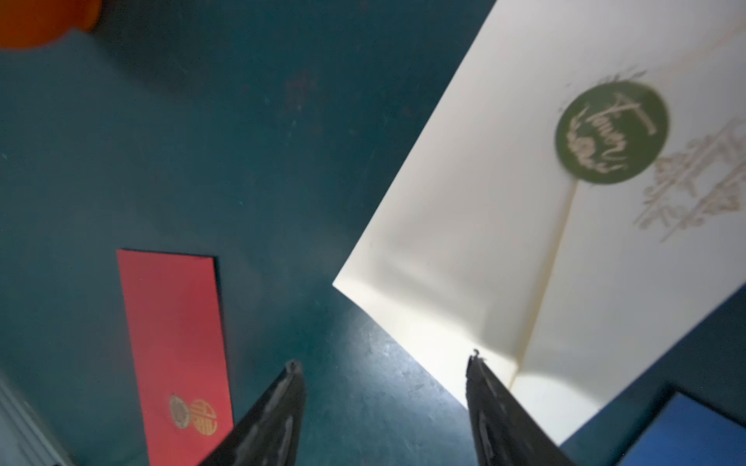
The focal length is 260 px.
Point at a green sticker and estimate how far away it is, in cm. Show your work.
Location: (611, 133)
Edges: (590, 89), (634, 176)
Apparent size = sqrt((634 - 590)^2 + (176 - 89)^2) = 97 px
Real size: about 3.0 cm
Distance = focal length * real size / apparent size = 260 * 3.0 / 97 = 8.0 cm
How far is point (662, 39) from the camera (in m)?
0.076
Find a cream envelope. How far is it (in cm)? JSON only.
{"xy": [504, 242], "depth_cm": 9.9}
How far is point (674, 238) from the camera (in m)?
0.080
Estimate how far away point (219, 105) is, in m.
0.148
